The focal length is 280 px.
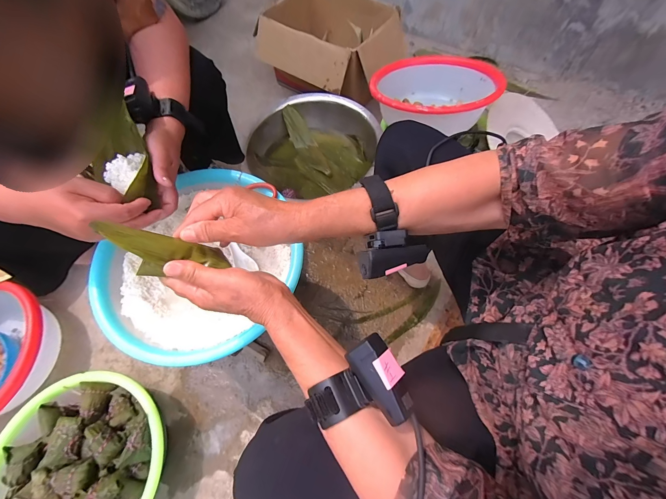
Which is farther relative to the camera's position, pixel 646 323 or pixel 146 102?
pixel 146 102

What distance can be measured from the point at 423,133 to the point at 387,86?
58.9cm

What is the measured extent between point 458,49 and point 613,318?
1314 mm

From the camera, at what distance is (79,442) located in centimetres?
58.7

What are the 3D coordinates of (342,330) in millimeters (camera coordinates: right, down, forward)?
(25, 225, 789)

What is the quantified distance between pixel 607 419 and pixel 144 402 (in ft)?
2.557

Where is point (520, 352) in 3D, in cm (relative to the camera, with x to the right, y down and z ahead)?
(20.7, 11.4, 31.3)

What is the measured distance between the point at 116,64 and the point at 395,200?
52.2cm

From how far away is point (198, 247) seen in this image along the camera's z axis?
1.004ft

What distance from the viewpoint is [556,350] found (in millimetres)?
242

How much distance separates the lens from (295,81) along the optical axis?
1.125 meters

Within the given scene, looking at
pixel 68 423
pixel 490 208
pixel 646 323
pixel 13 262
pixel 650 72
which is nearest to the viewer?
pixel 646 323

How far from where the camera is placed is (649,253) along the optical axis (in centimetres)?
19.5

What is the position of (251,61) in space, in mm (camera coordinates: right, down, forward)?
(-346, -801, 1204)

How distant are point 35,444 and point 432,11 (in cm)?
174.9

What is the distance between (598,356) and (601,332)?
1.7 cm

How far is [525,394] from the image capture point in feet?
0.850

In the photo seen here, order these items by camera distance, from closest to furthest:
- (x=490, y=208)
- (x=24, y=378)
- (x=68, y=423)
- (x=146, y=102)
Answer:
1. (x=490, y=208)
2. (x=146, y=102)
3. (x=68, y=423)
4. (x=24, y=378)

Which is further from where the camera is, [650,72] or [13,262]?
[650,72]

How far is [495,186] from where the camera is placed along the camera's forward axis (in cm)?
27.3

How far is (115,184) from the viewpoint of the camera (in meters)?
0.402

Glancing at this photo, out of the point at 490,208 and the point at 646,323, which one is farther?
the point at 490,208

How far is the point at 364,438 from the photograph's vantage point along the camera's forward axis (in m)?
0.238
